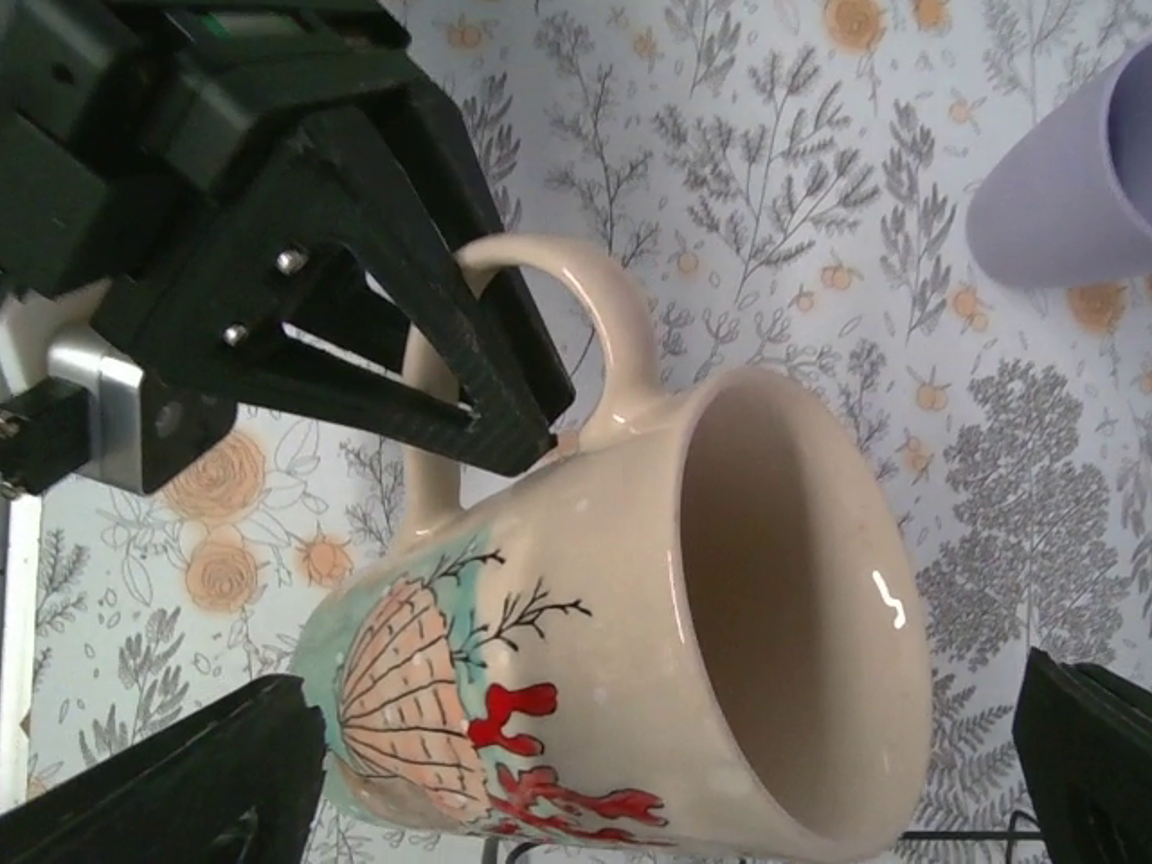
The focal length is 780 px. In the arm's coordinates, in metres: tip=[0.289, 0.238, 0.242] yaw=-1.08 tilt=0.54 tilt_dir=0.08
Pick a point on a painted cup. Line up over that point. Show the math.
Painted cup: at (616, 666)
Going straight down, the gripper lands at: (661, 680)
Offset right in the image ≈ -0.005 m
Offset up in the image ≈ 0.001 m
Image right, in the arm's axes = (cos(yaw), sin(yaw)) = (cos(-1.08), sin(-1.08)) = (0.471, -0.882)
Image up, in the arm's axes = (-sin(yaw), cos(yaw)) = (0.882, 0.471)
Move = offset right * image right + offset up * image up = -0.005 * (0.471, -0.882) + 0.001 * (0.882, 0.471) = (-0.001, 0.005) m
Target = tip + move = (0.289, 0.238) + (-0.001, 0.005) = (0.288, 0.243) m
Length of the move = sqrt((-0.001)^2 + 0.005^2) = 0.005 m
Lined up before the move (within 0.02 m)? 0.005 < 0.02, so yes
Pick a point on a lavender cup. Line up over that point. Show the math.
Lavender cup: at (1145, 184)
Going straight down, the gripper lands at: (661, 680)
Offset right in the image ≈ 0.226 m
Offset up in the image ≈ 0.143 m
Image right, in the arm's axes = (cos(yaw), sin(yaw)) = (cos(-1.08), sin(-1.08)) = (0.471, -0.882)
Image up, in the arm's axes = (-sin(yaw), cos(yaw)) = (0.882, 0.471)
Move = offset right * image right + offset up * image up = 0.226 * (0.471, -0.882) + 0.143 * (0.882, 0.471) = (0.233, -0.132) m
Target = tip + move = (0.289, 0.238) + (0.233, -0.132) = (0.522, 0.106) m
Length of the move = sqrt(0.233^2 + (-0.132)^2) = 0.268 m
Lined up before the move (within 0.02 m)? 0.268 >= 0.02, so no
